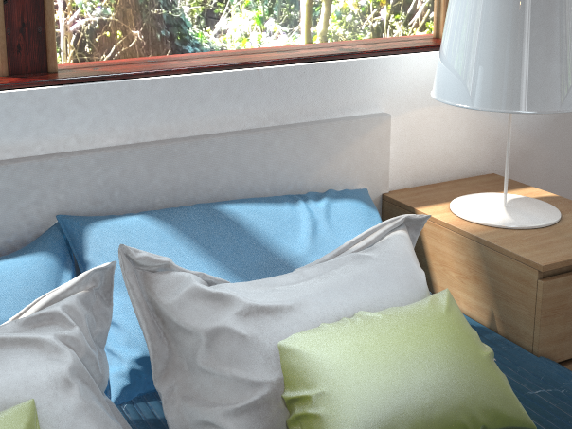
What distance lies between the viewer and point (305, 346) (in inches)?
62.4

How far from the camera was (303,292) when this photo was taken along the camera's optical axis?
170 centimetres

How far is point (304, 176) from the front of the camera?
7.42 feet

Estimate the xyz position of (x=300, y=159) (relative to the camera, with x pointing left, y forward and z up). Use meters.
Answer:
(-0.04, 2.24, 0.15)

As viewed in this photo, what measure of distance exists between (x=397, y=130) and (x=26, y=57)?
3.52 feet

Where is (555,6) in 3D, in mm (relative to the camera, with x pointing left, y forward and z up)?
(-626, 1946, 487)

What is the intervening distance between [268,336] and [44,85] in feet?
2.63

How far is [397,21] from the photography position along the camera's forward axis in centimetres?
249

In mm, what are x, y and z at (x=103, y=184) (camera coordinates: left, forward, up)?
(441, 1975, 72)

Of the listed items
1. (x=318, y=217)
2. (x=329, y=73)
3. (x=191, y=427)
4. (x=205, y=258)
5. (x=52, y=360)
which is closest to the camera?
(x=52, y=360)

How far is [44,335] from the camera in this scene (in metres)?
1.50

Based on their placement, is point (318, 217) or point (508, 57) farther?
point (318, 217)

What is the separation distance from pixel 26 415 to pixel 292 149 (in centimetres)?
108

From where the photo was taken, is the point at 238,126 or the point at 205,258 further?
the point at 238,126

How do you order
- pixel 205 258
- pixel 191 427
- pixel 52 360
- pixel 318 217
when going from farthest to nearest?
pixel 318 217 → pixel 205 258 → pixel 191 427 → pixel 52 360

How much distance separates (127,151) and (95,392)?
65cm

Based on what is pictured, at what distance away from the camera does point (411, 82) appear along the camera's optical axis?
2.40 m

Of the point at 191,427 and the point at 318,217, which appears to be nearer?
the point at 191,427

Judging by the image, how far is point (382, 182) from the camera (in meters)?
2.40

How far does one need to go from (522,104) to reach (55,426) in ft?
4.16

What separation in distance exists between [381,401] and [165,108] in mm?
910

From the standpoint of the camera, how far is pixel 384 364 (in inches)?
61.6

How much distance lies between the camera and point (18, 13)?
6.28ft
